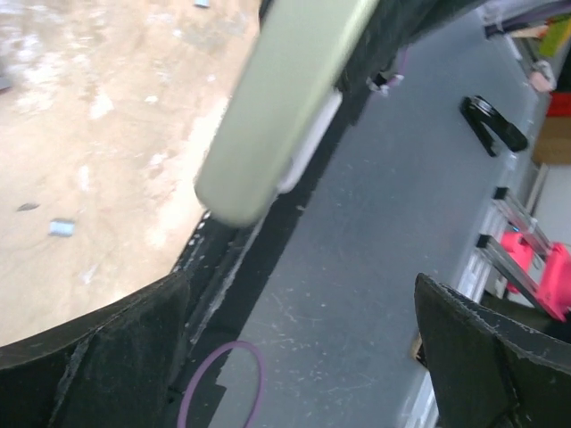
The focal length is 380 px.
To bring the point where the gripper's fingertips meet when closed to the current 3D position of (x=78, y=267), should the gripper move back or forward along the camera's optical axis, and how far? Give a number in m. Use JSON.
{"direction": "forward", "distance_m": 0.231}

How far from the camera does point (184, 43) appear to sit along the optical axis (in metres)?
0.417

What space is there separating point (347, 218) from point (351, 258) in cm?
5.8

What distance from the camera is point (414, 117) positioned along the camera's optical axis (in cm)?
61.2

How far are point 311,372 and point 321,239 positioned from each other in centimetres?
18.6

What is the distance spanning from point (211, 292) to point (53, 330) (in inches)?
14.21

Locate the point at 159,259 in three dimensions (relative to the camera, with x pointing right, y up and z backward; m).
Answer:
(-0.132, -0.048, -0.418)

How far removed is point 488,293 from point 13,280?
0.836 m

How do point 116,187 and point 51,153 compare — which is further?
point 116,187

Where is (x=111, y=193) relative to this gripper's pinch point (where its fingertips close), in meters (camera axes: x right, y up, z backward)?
(-0.175, 0.045, -0.242)

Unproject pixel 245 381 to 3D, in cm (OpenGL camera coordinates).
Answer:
(-4.8, -20.5, -47.4)

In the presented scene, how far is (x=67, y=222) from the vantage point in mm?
372

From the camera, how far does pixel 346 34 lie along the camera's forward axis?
0.384ft

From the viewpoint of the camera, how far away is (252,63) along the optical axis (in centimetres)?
13.0

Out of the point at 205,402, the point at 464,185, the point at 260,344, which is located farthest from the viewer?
the point at 464,185

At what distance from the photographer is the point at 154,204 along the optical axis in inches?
16.22

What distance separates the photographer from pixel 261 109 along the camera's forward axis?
13.3cm

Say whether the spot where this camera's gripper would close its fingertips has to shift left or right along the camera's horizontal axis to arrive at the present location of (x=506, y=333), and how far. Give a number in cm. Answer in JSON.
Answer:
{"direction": "right", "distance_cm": 4.3}

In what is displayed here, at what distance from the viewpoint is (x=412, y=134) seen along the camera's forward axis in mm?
612

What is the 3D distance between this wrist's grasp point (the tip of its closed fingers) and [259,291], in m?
0.337

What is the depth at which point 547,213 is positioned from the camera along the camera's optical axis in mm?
2383

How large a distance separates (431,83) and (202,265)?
481 millimetres

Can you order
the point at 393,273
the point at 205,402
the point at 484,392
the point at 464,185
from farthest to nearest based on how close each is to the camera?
1. the point at 464,185
2. the point at 393,273
3. the point at 205,402
4. the point at 484,392

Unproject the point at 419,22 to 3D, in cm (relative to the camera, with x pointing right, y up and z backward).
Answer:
(4.7, 6.8, -13.1)

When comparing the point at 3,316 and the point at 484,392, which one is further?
the point at 3,316

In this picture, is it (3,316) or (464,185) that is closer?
(3,316)

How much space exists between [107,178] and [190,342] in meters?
0.196
